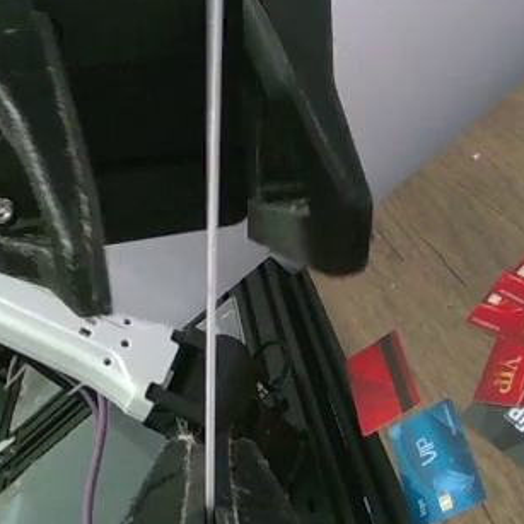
**Question:** Which side of the image is free of the red magstripe card located at (381,381), right or left?
**Answer:** left

**Question:** If you stood opposite the camera facing the lens, which side is the red magstripe card located at (381,381) on, left or right?
**Answer:** left

